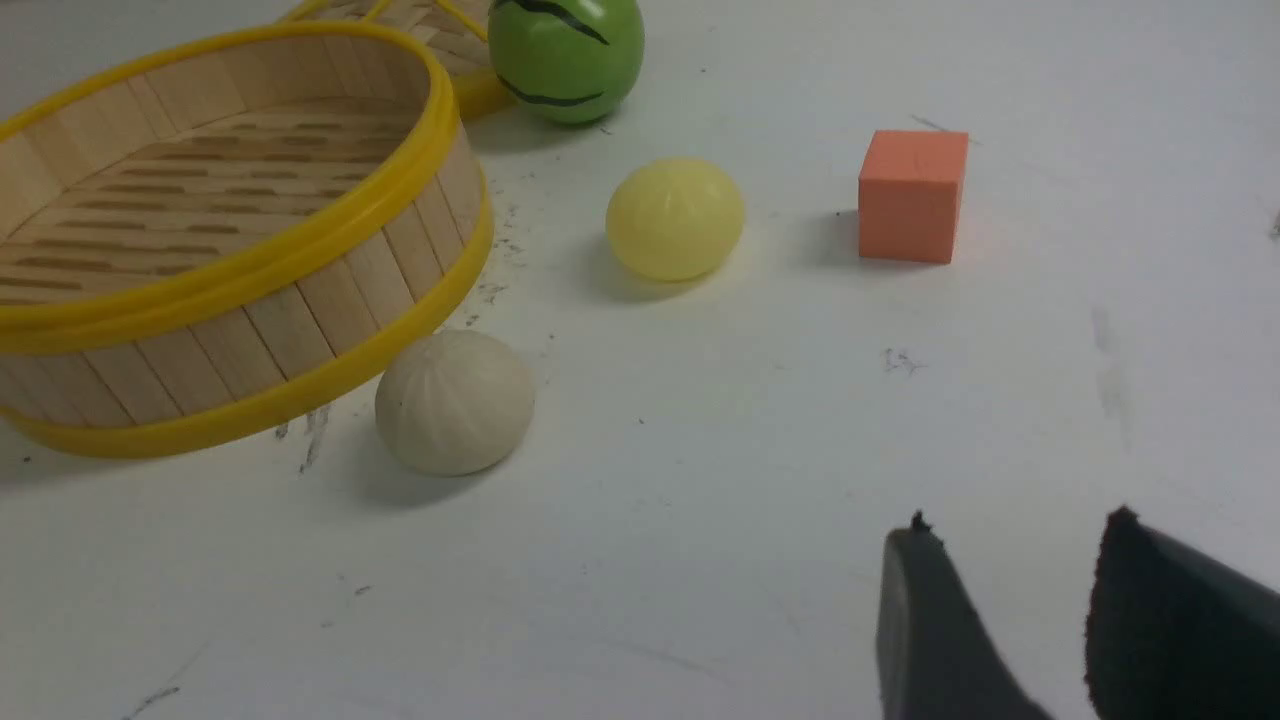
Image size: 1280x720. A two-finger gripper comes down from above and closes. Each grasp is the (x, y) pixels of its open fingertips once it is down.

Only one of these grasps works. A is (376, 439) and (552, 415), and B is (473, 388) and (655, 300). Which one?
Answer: A

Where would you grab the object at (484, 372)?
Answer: [[361, 472], [561, 376]]

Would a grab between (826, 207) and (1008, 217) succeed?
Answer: Yes

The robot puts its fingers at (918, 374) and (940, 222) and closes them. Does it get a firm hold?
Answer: No

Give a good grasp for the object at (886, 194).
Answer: [[837, 213], [993, 222]]

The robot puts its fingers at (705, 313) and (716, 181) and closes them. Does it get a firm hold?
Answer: Yes

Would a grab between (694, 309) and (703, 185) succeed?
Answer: Yes

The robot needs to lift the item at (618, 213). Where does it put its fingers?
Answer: [[602, 304], [752, 187]]

